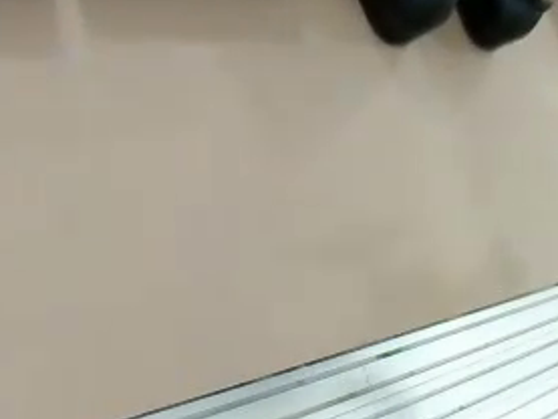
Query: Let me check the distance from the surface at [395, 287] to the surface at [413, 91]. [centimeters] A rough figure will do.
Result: 22
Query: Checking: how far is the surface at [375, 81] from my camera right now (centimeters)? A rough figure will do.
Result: 73
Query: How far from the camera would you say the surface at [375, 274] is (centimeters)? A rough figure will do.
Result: 64
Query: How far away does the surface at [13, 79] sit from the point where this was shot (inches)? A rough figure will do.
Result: 20
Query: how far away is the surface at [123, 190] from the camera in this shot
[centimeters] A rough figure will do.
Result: 54
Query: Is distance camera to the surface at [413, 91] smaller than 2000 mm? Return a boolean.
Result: true
